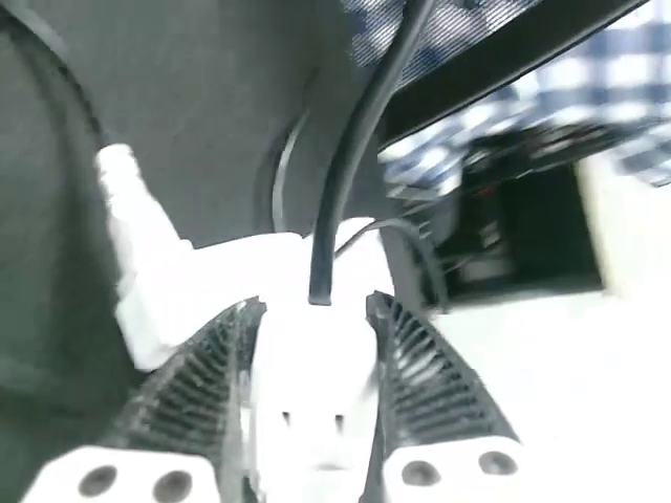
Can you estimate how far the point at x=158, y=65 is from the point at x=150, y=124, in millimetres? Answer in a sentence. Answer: The vector from the point at x=150, y=124 to the point at x=158, y=65 has a length of 24 mm.
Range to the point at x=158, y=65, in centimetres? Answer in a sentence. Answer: Looking through the camera, the point at x=158, y=65 is about 17.5 cm away.
